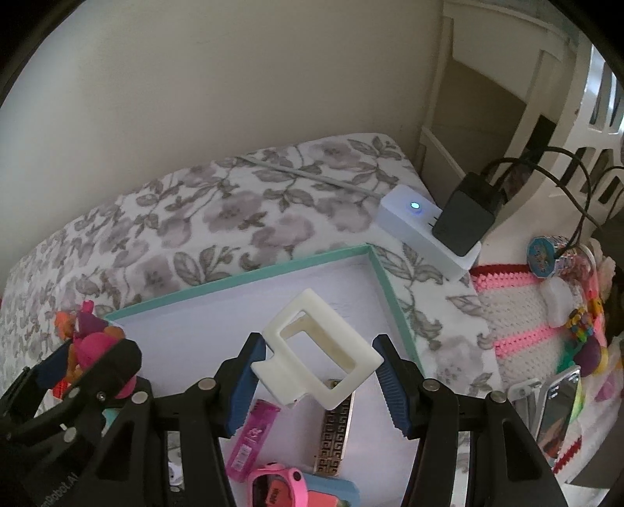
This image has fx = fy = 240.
**Question:** What is the distance between the surface at (x=313, y=464) and the surface at (x=467, y=220), measured point to point? Round it.
**Answer:** 23 centimetres

**Question:** What's the depth of the surface at (x=313, y=464) in this frame? Round it.
**Answer:** Around 15 centimetres.

**Question:** Tell me the distance between the camera and the surface at (x=467, y=220). Round it.
**Answer:** 16 centimetres, roughly.

**Question:** How far off is the surface at (x=341, y=171) from whoever took this picture? Round it.
**Answer:** Depth: 30 centimetres.

